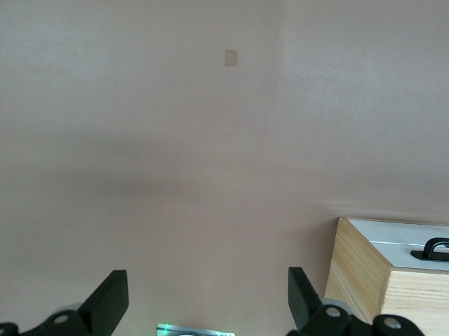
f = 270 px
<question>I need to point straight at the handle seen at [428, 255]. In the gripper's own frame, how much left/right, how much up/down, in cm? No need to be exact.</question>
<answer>34 cm right, 10 cm down.</answer>
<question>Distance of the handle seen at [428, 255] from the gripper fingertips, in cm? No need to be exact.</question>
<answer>44 cm.</answer>
